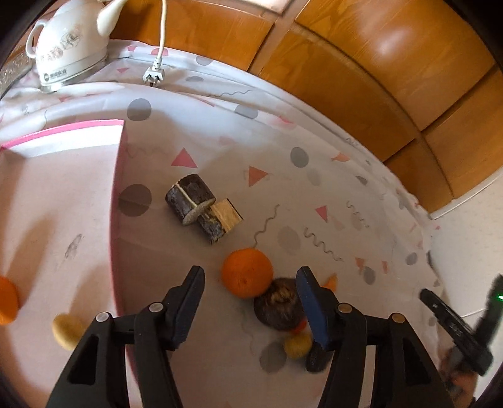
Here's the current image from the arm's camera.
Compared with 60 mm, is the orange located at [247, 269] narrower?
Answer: Yes
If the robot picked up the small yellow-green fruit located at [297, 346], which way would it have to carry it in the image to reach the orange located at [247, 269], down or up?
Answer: up
